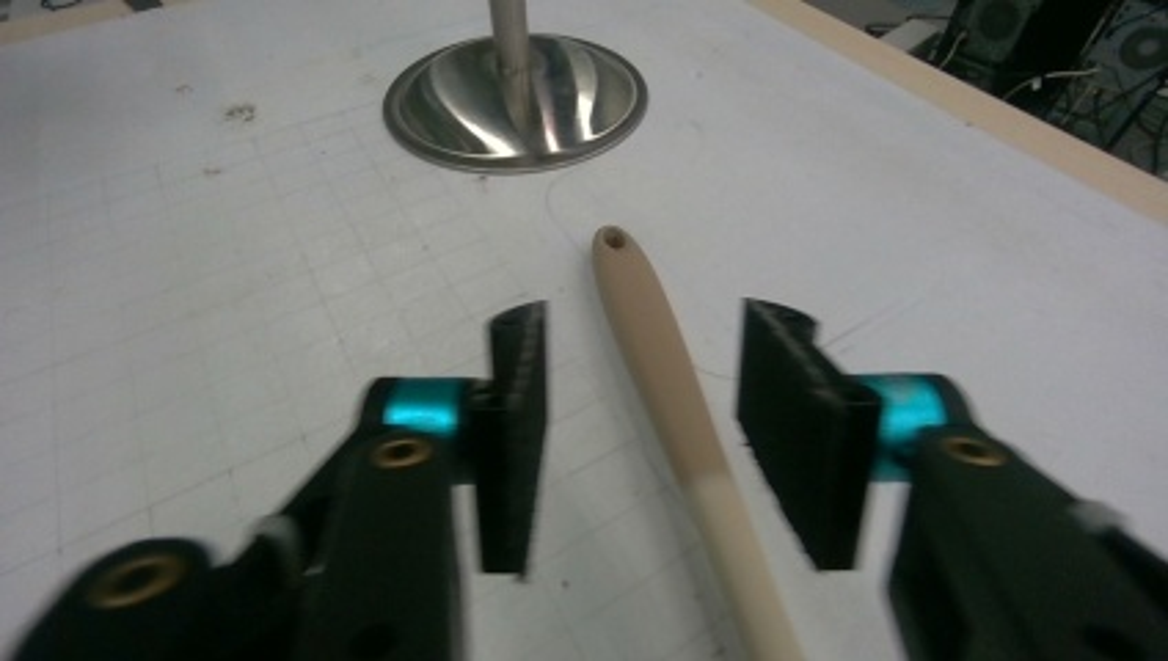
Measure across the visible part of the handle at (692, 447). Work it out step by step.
Actual size ≈ 1.5 cm
Edge pixels: (671, 455), (718, 438)
Size in the image = √((718 - 671)² + (455 - 438)²) = 50 px
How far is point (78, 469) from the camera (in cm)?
19.3
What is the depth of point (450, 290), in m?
0.24
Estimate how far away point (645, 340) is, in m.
0.21
